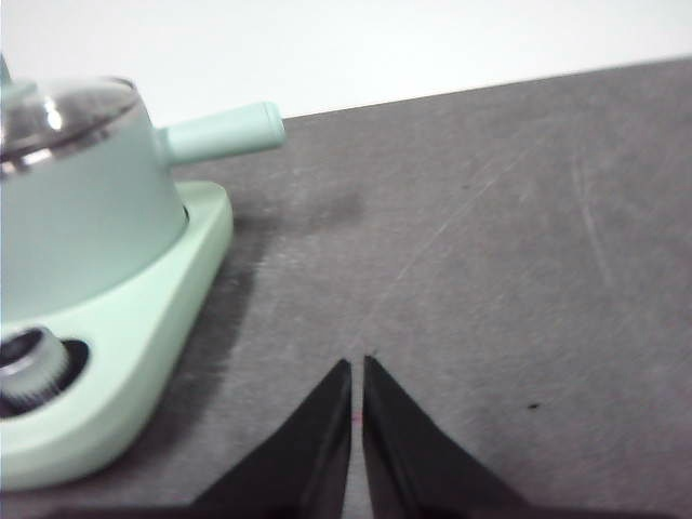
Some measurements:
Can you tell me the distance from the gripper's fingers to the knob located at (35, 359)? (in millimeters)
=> approx 179 mm
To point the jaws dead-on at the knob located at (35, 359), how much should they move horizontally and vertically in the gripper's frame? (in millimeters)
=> Move the gripper 147 mm to the left and 52 mm down.
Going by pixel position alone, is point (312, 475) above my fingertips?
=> No.
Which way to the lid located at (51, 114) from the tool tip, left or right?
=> Hmm, left.
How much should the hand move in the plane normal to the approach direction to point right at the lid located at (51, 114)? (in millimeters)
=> In the gripper's own frame, pointing the fingers straight at the lid located at (51, 114) calls for a shift of 161 mm to the left and 49 mm up.
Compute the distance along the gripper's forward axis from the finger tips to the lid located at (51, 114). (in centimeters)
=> About 16.6 cm.
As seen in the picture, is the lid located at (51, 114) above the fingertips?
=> Yes.
